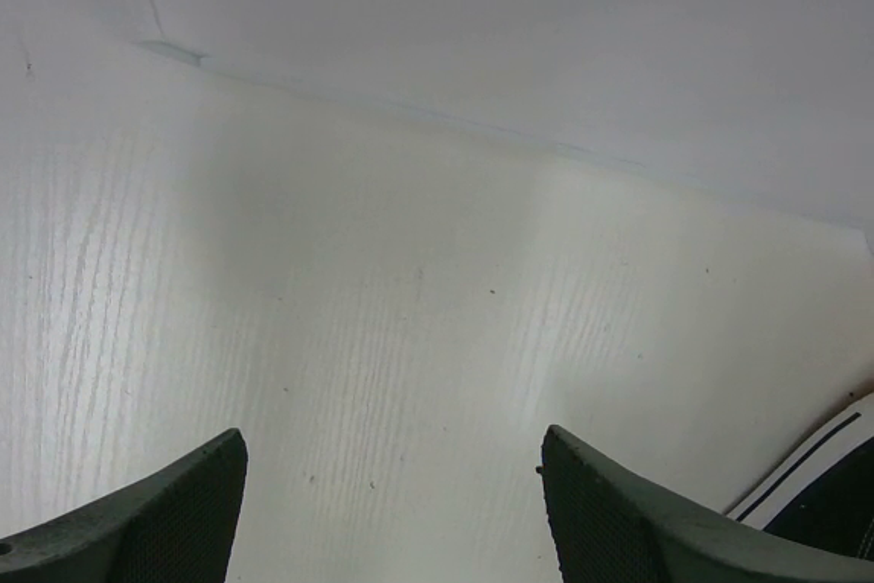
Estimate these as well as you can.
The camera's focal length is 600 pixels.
The side offset from the fingertips to the black sneaker works out to 252 millimetres to the right.
